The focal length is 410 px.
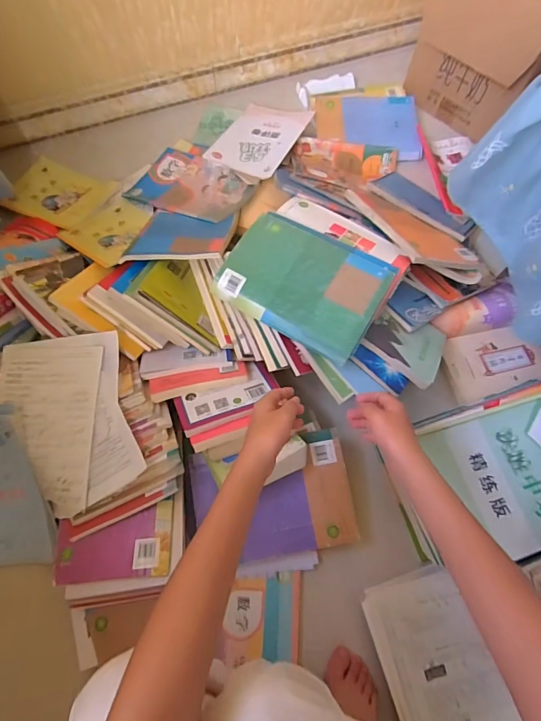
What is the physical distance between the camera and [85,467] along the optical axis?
2.030 ft

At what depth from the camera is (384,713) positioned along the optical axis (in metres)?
0.595

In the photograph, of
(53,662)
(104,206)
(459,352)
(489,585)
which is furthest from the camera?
(104,206)

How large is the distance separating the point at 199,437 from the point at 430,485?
33.3 cm

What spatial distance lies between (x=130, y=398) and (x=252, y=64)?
0.981 metres

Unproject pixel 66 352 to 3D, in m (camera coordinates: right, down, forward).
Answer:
(-0.335, -0.014, 0.668)

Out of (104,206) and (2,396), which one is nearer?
(2,396)

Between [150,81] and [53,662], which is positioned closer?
[53,662]

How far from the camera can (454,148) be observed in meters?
1.062

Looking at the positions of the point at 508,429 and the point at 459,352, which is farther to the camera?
the point at 459,352

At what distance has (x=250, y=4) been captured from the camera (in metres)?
0.983

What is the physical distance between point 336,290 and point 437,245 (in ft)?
0.918

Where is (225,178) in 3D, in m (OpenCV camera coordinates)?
(-0.103, -0.414, 0.923)

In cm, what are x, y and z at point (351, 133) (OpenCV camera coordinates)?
(20.6, -58.1, 103.7)

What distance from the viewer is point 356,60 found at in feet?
3.915

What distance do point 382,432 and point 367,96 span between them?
98.1 centimetres

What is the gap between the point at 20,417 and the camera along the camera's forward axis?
644 mm

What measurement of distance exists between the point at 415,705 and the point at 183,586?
1.667 feet

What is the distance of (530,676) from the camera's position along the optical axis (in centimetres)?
29.1

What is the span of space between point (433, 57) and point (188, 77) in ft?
2.032

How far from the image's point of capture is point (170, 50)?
39.09 inches

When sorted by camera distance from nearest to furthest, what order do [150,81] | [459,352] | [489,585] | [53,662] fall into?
[489,585], [53,662], [459,352], [150,81]

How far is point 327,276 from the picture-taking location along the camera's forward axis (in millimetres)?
676
